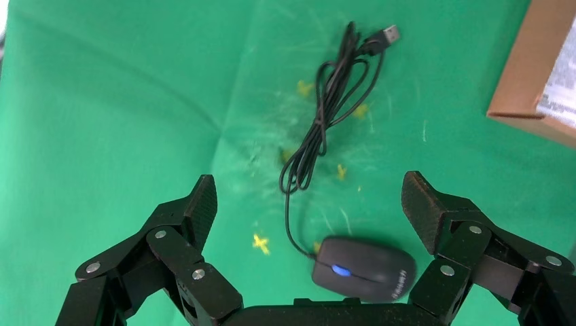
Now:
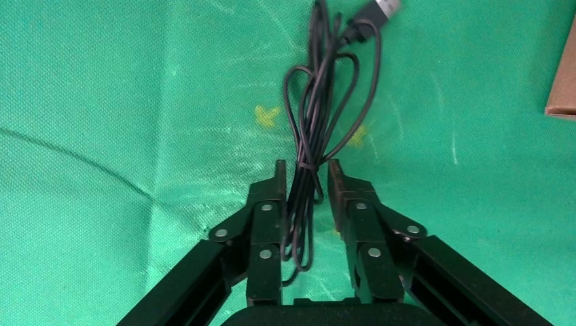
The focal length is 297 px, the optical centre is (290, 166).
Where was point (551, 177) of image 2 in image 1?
[488, 161]
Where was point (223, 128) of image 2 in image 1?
[275, 92]
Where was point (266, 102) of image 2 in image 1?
[306, 79]
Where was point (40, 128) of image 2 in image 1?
[160, 74]
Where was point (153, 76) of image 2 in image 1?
[238, 51]
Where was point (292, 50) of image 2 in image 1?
[328, 48]
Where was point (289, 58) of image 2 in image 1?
[325, 52]
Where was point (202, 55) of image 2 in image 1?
[270, 42]
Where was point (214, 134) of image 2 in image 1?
[269, 95]
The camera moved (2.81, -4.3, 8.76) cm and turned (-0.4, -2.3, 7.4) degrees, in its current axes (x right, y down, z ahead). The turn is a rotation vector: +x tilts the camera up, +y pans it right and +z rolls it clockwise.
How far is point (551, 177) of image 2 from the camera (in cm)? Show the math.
In image 1: (488, 161)
Lens distortion: small
With the camera's turn undone = (488, 161) rotated by (0.4, 2.3, -7.4) degrees = (503, 132)
Parallax in x = 503 - 551 = -48 px
Pixels from centre = 503 - 290 = 213 px
Depth = (focal length × move right - pixels from centre × move ahead) / parallax = (297 × 2.81 - 213 × 8.76) / (-48) = (834.57 - 1865.88) / (-48) = -1031.31 / (-48) = 21.5 cm
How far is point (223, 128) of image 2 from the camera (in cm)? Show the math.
In image 1: (275, 92)
Lens distortion: small
With the camera's turn undone = (275, 92) rotated by (0.4, 2.3, -7.4) degrees = (277, 92)
Parallax in x = 277 - 223 = 54 px
Pixels from centre = 277 - 290 = -13 px
Depth = (focal length × move right - pixels from centre × move ahead) / parallax = (297 × 2.81 - (-13) × 8.76) / 54 = (834.57 - (-113.88)) / 54 = 948.45 / 54 = 17.6 cm
